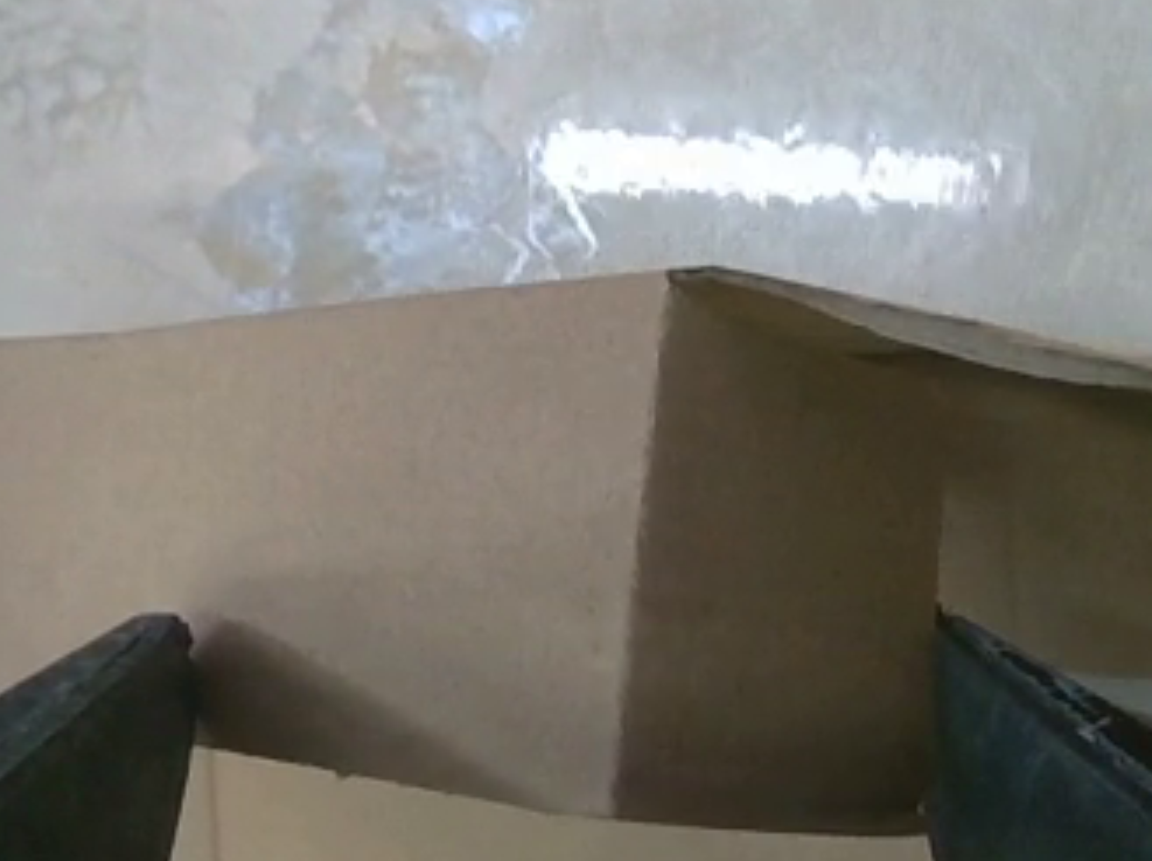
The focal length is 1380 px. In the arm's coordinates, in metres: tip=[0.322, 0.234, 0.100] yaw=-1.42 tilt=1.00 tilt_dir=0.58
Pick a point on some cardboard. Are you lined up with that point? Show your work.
Cardboard: at (597, 551)
Where the gripper would land if lowered straight down: (547, 641)
Error right in the picture ~ 0.021 m
Error up in the picture ~ 0.012 m
Picture right, in the arm's axes = (cos(yaw), sin(yaw)) = (cos(-1.42), sin(-1.42)) = (0.150, -0.989)
Picture up, in the arm's axes = (-sin(yaw), cos(yaw)) = (0.989, 0.150)
Move = error right * picture right + error up * picture up = 0.021 * (0.150, -0.989) + 0.012 * (0.989, 0.150) = (0.015, -0.019) m
Goal = tip + move = (0.322, 0.234) + (0.015, -0.019) = (0.337, 0.215) m
Length of the move = sqrt(0.015**2 + (-0.019)**2) = 0.024 m
Lined up (within 0.02 m)? 0.024 >= 0.02, so no
